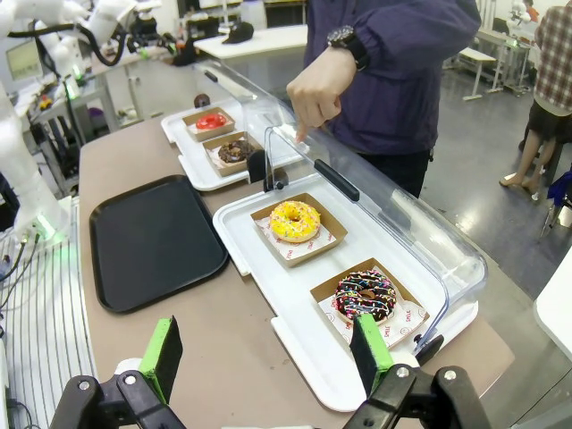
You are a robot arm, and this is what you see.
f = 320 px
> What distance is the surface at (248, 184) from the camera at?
74 centimetres
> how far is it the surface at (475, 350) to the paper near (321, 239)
34 centimetres
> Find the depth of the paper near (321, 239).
59 centimetres
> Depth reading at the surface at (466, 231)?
167 centimetres
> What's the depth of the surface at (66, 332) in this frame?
61 centimetres
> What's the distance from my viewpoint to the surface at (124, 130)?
100 centimetres
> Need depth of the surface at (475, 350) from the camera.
42 centimetres
